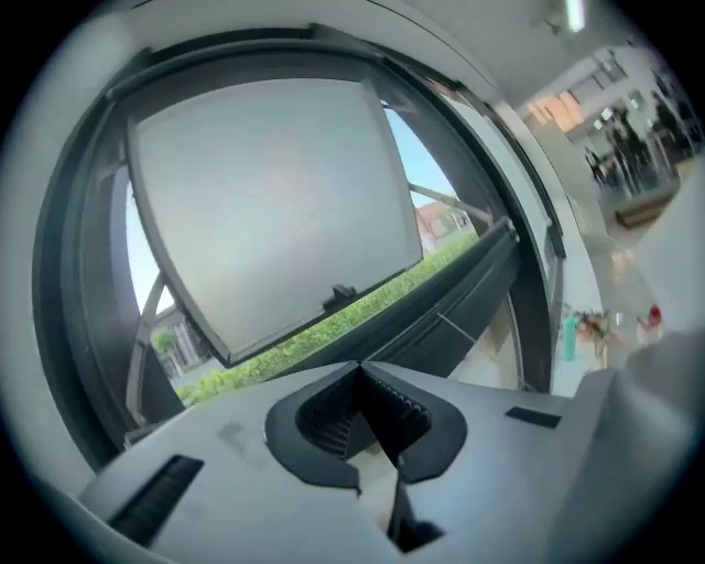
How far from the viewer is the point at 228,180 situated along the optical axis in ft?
1.042

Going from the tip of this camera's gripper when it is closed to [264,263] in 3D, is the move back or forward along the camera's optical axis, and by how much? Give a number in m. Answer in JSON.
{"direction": "forward", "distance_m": 0.298}

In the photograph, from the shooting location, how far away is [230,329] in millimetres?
381

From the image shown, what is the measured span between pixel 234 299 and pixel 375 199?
53.5 centimetres

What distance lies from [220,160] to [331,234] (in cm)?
36.7

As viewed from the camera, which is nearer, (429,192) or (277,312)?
(277,312)

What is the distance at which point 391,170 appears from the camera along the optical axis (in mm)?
557

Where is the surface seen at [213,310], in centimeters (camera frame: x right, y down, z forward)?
(-37.5, 7.8, 35.1)

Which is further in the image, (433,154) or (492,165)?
(433,154)

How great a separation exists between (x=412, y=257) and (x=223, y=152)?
728mm

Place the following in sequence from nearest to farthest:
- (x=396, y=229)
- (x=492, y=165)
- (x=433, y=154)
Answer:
(x=492, y=165) < (x=433, y=154) < (x=396, y=229)

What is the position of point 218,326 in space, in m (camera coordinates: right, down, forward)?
(-0.371, 0.124, 0.363)

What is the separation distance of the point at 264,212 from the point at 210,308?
0.954 ft

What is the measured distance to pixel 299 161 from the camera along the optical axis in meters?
0.399

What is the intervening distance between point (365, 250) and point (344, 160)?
1.006ft

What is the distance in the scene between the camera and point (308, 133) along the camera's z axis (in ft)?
1.284

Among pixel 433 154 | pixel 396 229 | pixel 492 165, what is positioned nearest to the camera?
pixel 492 165

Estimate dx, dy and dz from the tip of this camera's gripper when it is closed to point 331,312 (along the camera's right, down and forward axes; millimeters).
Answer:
(-90, 47, 402)

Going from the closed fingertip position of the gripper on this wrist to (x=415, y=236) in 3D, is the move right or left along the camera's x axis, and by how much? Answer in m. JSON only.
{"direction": "right", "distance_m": 0.229}

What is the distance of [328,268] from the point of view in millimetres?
504

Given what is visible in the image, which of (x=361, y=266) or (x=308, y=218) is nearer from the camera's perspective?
(x=308, y=218)

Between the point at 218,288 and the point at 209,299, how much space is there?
3.9 cm

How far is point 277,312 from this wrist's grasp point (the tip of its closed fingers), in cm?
40.9

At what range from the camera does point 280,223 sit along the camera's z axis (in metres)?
0.411

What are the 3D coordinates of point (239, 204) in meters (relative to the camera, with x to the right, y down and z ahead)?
(-0.295, -0.191, 0.346)

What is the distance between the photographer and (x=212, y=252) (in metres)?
0.332

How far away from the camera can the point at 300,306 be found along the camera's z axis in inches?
18.68
